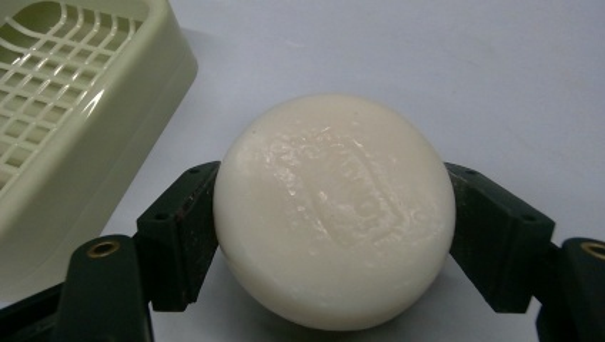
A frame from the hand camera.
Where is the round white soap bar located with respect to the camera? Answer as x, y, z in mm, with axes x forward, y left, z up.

73, -8, -10

